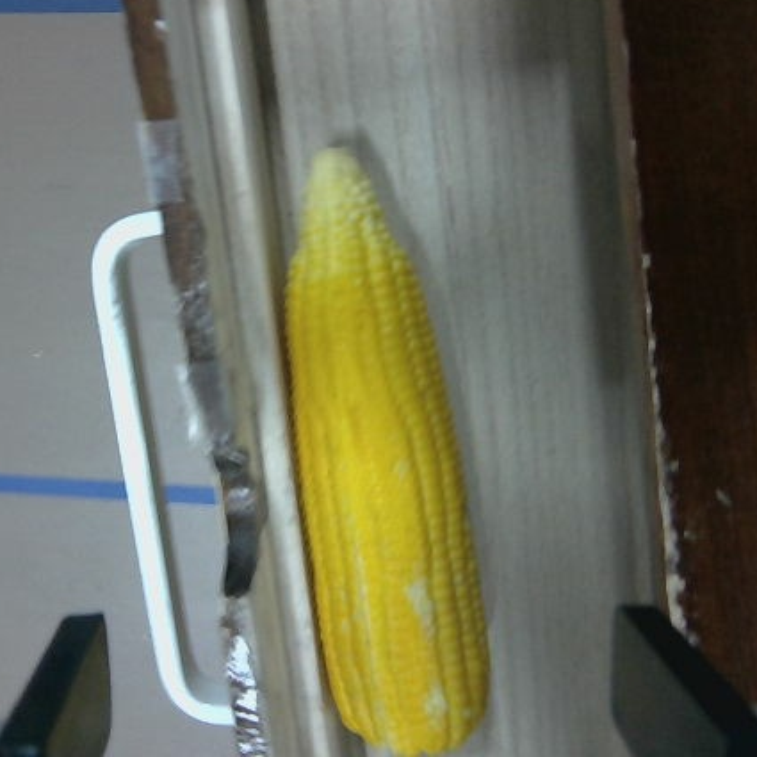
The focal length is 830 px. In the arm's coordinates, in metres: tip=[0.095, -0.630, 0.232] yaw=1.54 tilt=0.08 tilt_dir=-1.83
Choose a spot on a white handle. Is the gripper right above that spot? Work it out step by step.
White handle: at (161, 592)
Going straight down, the gripper lands at: (356, 510)
Offset right in the picture: about -0.064 m
Offset up in the picture: about -0.036 m
Picture right, in the arm's axes = (cos(yaw), sin(yaw)) = (cos(1.54), sin(1.54)) = (0.031, 1.000)
Picture up, in the arm's axes = (-sin(yaw), cos(yaw)) = (-1.000, 0.031)
Move = offset right * picture right + offset up * picture up = -0.064 * (0.031, 1.000) + (-0.036) * (-1.000, 0.031) = (0.034, -0.065) m
Target = tip + move = (0.095, -0.630) + (0.034, -0.065) = (0.129, -0.695) m
Distance to move = sqrt(0.034^2 + (-0.065)^2) = 0.073 m
Lined up (within 0.02 m)? 0.073 >= 0.02, so no
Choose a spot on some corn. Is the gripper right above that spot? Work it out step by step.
Corn: at (394, 565)
Going straight down, the gripper lands at: (356, 510)
Offset right in the picture: about 0.010 m
Offset up in the picture: about -0.016 m
Picture right, in the arm's axes = (cos(yaw), sin(yaw)) = (cos(1.54), sin(1.54)) = (0.031, 1.000)
Picture up, in the arm's axes = (-sin(yaw), cos(yaw)) = (-1.000, 0.031)
Move = offset right * picture right + offset up * picture up = 0.010 * (0.031, 1.000) + (-0.016) * (-1.000, 0.031) = (0.016, 0.010) m
Target = tip + move = (0.095, -0.630) + (0.016, 0.010) = (0.111, -0.620) m
Distance to move = sqrt(0.016^2 + 0.010^2) = 0.019 m
Lined up (within 0.02 m)? 0.019 < 0.02, so yes
